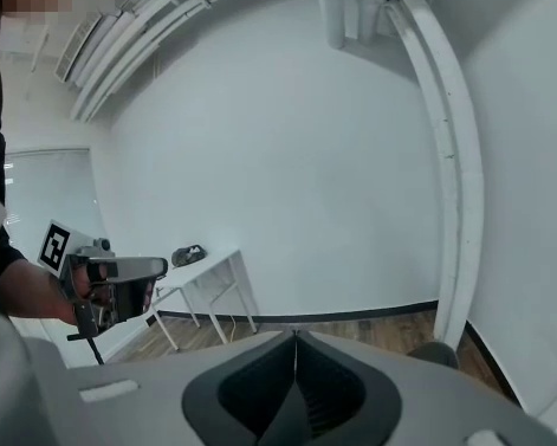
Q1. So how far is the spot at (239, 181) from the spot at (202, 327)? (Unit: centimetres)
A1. 162.2

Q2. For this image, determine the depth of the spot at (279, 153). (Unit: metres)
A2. 1.245

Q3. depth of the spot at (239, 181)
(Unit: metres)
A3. 1.386

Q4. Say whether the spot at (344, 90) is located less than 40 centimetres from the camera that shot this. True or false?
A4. false

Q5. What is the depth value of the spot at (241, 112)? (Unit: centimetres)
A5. 128.8

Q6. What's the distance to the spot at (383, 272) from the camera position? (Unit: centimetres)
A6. 112.7

